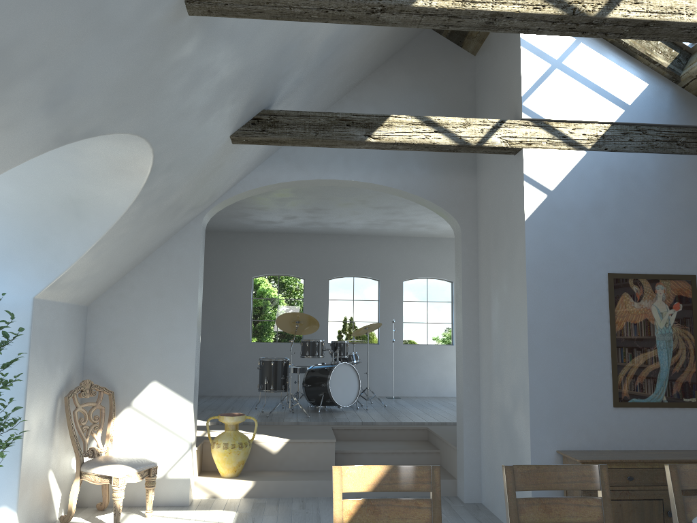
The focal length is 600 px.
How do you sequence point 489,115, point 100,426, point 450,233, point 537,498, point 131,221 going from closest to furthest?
point 537,498, point 131,221, point 100,426, point 489,115, point 450,233

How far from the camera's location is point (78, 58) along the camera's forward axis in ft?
8.57

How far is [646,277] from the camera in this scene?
4.83 metres

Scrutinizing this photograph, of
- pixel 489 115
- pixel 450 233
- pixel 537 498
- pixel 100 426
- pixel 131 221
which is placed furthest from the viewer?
pixel 450 233

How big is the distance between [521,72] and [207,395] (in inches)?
312

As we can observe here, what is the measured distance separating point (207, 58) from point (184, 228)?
105 inches

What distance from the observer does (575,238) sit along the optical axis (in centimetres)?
483

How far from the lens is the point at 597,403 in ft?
15.3

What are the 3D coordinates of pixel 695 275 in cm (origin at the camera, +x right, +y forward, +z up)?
(280, 487, -11)

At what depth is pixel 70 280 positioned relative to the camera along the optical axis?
188 inches

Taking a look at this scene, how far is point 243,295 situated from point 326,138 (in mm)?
6580

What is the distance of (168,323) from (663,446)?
14.3 ft

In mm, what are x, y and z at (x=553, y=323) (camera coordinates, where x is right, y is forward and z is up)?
(1608, 4730, -488)

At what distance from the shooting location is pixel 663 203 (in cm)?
493

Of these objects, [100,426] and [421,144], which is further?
[100,426]

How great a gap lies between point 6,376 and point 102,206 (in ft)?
4.73

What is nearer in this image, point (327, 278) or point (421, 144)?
point (421, 144)

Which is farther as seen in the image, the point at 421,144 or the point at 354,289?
the point at 354,289

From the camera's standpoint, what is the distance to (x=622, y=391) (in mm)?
4705

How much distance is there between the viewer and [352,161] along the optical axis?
607 cm

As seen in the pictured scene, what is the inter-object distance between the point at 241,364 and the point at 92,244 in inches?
258

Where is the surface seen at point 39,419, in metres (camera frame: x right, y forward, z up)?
(-2.39, 4.66, -1.22)

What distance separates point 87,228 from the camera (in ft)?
14.7
